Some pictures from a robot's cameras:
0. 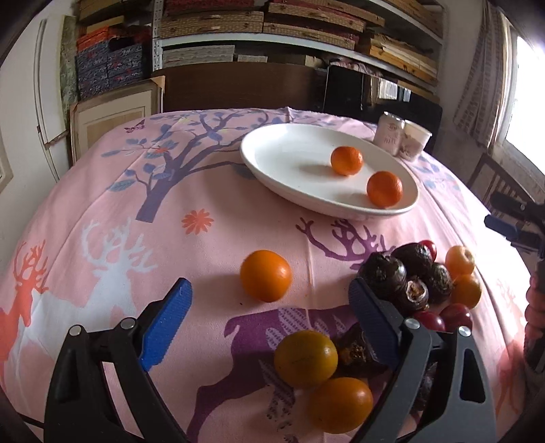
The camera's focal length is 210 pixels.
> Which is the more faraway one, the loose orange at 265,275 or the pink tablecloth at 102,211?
The pink tablecloth.
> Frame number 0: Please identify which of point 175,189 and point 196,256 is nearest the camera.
Point 196,256.
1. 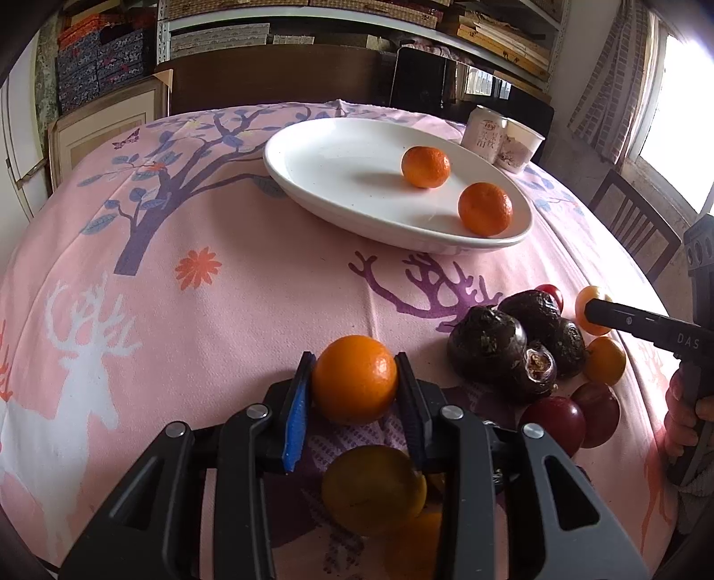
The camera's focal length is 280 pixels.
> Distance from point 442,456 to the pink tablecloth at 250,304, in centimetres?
12.1 cm.
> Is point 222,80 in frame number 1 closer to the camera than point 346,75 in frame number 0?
Yes.
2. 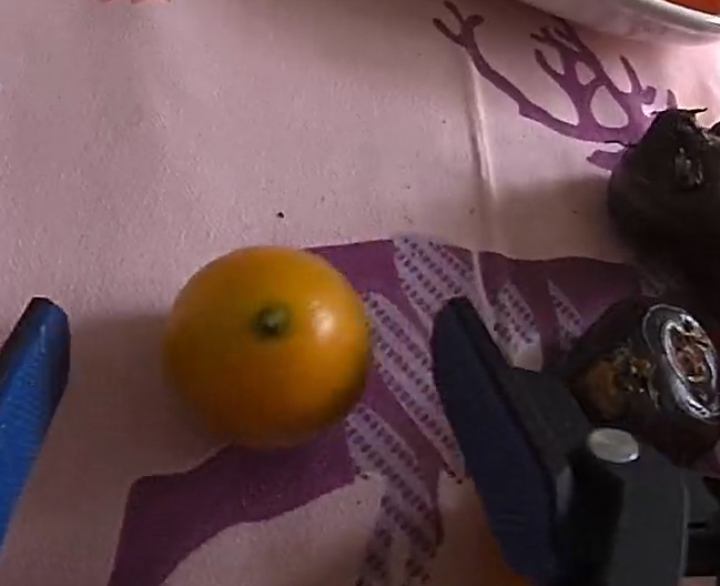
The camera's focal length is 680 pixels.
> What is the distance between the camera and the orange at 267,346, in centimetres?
10.8 cm.
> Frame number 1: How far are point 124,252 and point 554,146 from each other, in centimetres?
180.6 cm.
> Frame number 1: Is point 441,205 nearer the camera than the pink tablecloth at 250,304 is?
No.
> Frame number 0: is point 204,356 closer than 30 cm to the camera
Yes.
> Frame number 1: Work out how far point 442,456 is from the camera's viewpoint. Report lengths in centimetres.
6.4 cm.
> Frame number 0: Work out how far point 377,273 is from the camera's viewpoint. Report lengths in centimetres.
13.8 cm.
